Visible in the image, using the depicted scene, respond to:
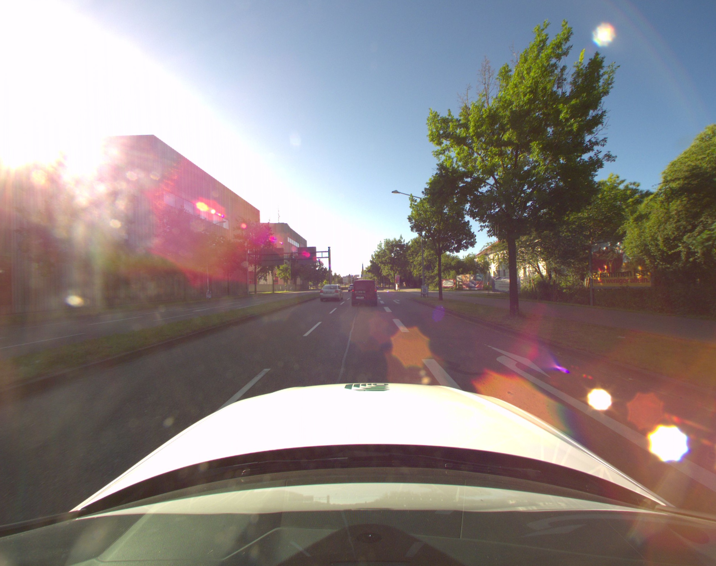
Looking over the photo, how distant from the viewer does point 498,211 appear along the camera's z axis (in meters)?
10.7

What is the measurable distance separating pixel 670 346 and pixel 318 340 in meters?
7.73

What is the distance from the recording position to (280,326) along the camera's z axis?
9803 mm

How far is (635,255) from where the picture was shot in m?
11.5

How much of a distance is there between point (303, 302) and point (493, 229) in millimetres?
15243

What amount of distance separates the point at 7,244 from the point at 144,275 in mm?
12900

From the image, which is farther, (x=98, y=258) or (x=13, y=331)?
(x=98, y=258)

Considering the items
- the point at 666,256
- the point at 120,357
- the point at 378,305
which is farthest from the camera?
the point at 378,305

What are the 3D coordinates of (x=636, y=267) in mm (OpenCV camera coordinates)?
(13794, -685, 13495)

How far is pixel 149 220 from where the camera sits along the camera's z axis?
34.4m

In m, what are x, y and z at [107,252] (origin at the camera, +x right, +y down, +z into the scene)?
(-21.43, -2.43, 22.50)

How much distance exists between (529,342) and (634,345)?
6.26 ft

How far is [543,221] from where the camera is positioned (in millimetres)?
9469

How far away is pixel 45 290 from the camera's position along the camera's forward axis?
902 inches

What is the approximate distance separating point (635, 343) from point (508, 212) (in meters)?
5.13

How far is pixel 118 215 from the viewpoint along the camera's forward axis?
21.0 metres

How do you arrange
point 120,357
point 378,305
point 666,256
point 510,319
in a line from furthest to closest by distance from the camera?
1. point 378,305
2. point 666,256
3. point 510,319
4. point 120,357

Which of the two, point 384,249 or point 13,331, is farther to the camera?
point 384,249

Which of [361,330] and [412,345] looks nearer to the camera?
[412,345]

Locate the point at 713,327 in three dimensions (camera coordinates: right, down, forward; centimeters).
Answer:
(908, 117, 695)

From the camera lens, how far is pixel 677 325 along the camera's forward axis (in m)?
7.45

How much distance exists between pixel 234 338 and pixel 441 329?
6363 mm

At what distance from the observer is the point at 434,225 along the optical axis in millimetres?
20060
